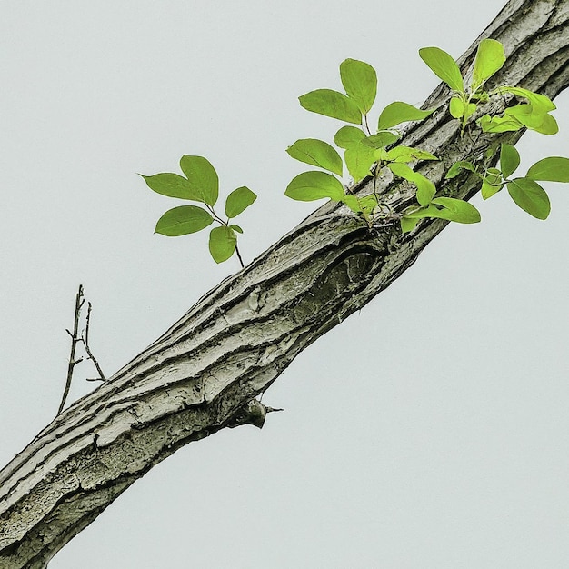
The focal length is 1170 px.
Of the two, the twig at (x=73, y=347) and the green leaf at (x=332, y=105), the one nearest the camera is the green leaf.
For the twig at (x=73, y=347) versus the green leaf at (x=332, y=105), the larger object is the twig.
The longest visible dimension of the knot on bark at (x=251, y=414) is 1.6 in.
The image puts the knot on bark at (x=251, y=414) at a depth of 34.1 in.
